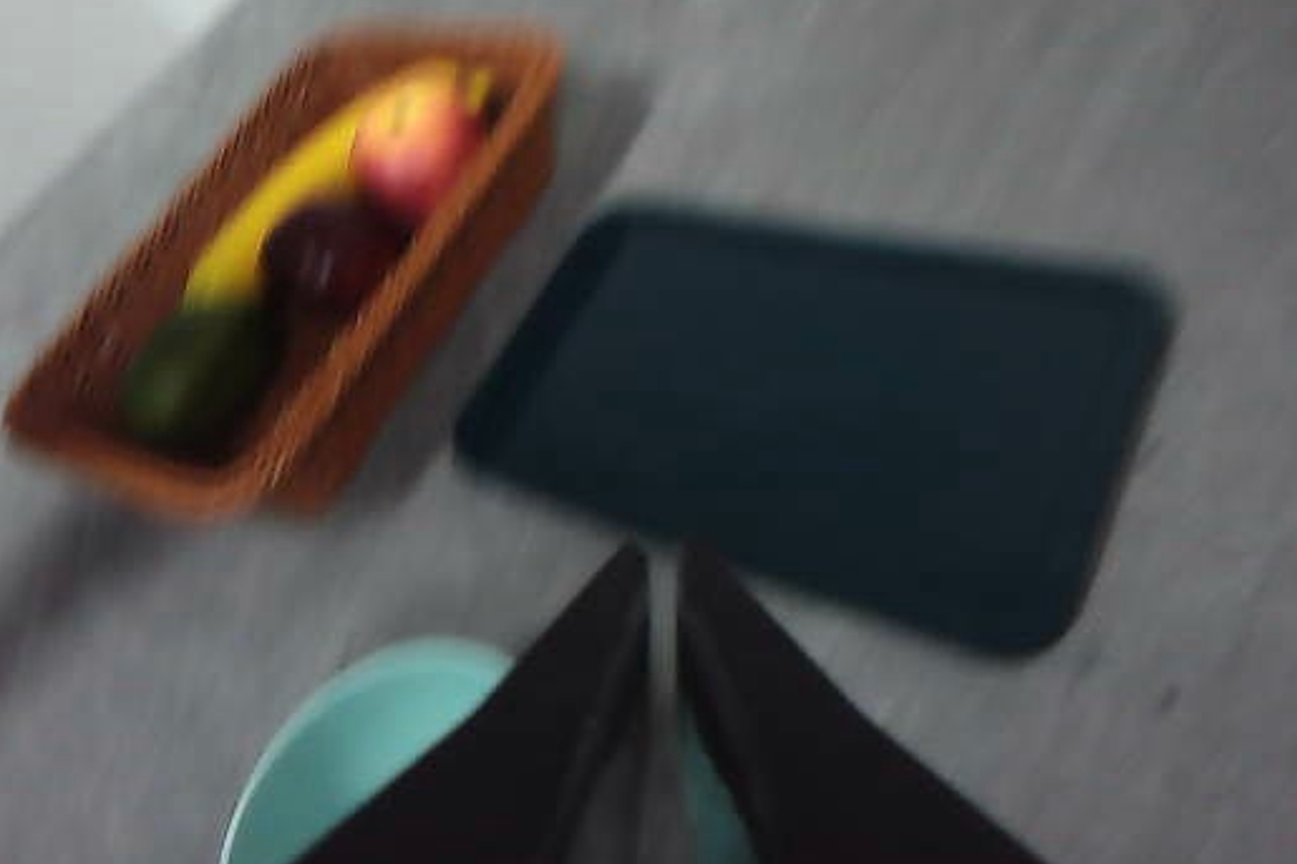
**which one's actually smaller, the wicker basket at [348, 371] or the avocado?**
The avocado.

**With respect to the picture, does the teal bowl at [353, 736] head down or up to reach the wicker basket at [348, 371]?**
Up.

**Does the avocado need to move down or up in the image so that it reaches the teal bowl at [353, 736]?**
Down.

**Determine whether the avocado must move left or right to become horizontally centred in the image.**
Right.

